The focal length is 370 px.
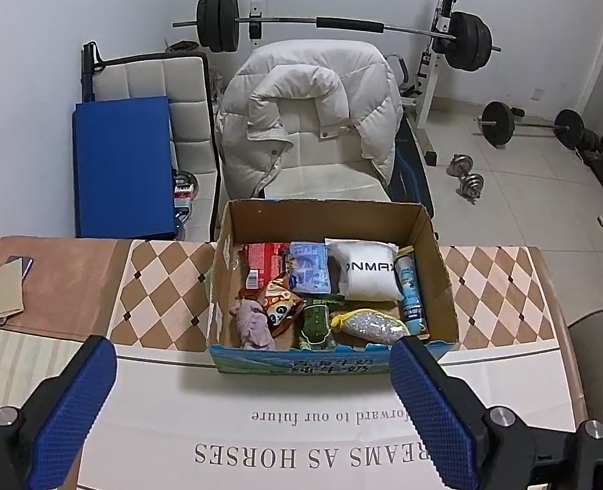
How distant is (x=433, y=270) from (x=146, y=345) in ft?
1.475

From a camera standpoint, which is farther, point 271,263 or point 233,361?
point 271,263

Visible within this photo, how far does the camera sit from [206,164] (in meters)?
1.146

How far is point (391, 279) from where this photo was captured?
0.561m

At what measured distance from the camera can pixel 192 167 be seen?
1149mm

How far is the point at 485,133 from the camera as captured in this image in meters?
2.092

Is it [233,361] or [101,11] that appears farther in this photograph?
[101,11]

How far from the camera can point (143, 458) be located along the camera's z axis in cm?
41.0

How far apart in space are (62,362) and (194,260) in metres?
0.286

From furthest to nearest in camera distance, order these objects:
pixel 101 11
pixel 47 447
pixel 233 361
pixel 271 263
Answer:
pixel 101 11 → pixel 271 263 → pixel 233 361 → pixel 47 447

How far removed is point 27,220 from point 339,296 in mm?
719

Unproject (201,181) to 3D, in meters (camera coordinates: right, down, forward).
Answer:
(-0.316, -0.203, 1.142)

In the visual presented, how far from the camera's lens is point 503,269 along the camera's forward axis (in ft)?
2.143

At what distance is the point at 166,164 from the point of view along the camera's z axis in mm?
970

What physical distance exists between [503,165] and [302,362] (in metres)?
2.026

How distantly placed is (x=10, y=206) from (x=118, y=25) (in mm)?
799

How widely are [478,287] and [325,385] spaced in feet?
1.099

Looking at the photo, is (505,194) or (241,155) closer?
(241,155)

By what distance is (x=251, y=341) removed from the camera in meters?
0.491

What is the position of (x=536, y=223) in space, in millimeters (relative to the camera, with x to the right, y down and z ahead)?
(1260, -103, 1696)

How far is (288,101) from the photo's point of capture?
1020 mm

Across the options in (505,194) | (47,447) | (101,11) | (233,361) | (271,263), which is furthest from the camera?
(505,194)

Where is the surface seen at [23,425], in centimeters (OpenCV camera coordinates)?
(-6.2, 4.3, 6.0)
